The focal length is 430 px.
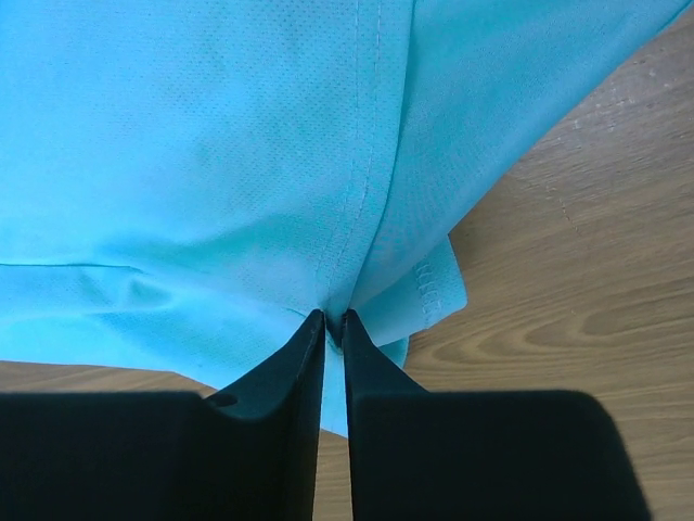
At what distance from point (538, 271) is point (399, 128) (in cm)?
8.3

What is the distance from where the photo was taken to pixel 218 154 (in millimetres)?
145

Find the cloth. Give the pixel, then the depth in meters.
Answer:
[217, 163], 0.147 meters

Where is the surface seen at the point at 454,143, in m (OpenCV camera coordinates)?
(0.033, -0.037, 0.132)

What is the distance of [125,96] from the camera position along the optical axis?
5.44 inches

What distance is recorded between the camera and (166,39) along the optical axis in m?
0.124

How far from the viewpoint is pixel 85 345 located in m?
0.229

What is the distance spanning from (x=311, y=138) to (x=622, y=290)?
0.437 ft

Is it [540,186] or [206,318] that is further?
[206,318]

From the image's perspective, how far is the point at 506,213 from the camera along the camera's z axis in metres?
0.157

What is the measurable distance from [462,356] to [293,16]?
15.7cm

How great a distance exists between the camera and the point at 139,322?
209 millimetres

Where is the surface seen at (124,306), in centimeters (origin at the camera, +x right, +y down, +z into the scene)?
(-10.7, 2.1, 20.1)

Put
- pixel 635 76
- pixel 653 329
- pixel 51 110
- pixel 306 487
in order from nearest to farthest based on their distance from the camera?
pixel 306 487 → pixel 635 76 → pixel 51 110 → pixel 653 329

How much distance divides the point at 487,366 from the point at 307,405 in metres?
0.125

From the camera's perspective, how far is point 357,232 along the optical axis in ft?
0.500

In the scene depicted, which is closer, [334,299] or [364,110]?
[364,110]

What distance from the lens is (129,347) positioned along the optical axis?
0.712 ft
